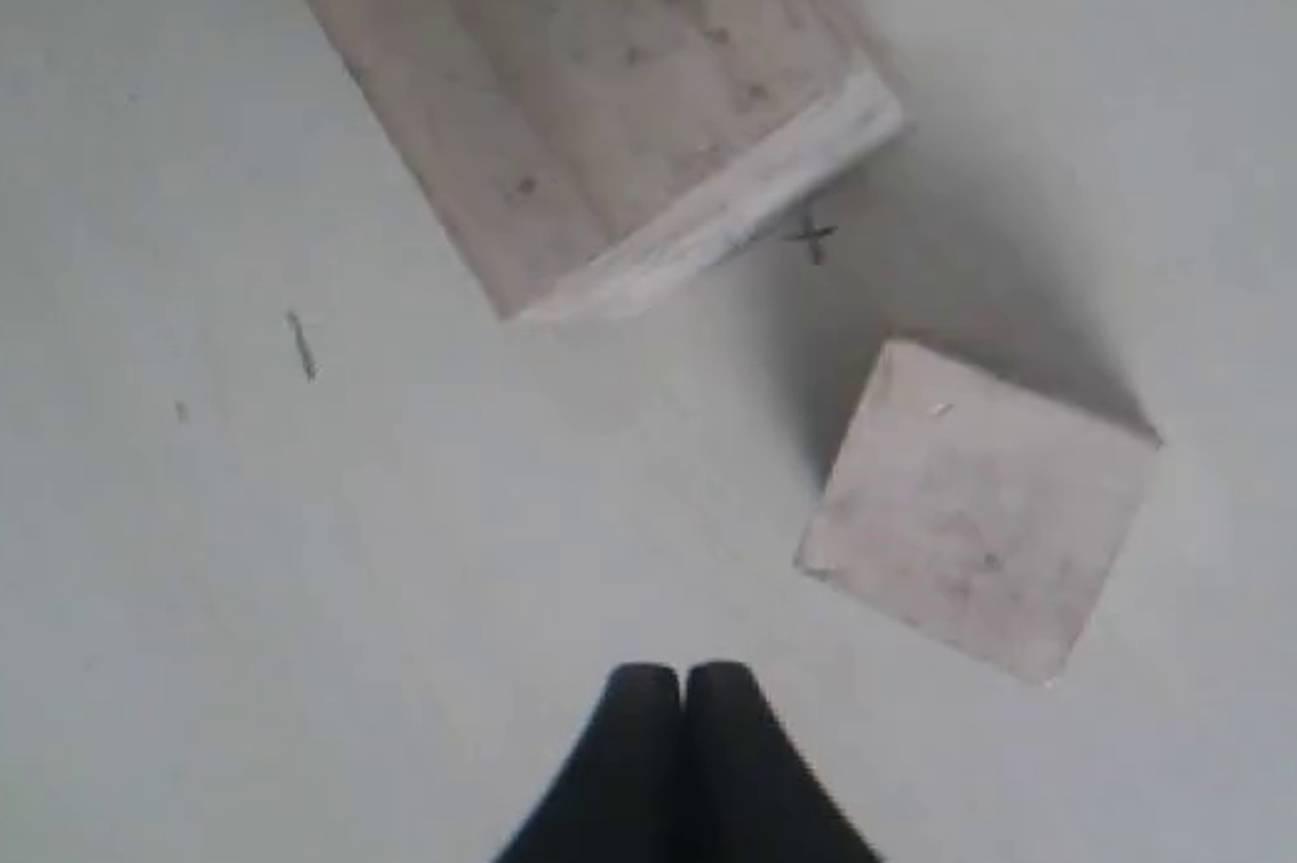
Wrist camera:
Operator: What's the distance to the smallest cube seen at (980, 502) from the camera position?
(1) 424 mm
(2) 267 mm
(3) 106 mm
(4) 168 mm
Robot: 4
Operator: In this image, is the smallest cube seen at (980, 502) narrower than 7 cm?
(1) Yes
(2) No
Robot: 1
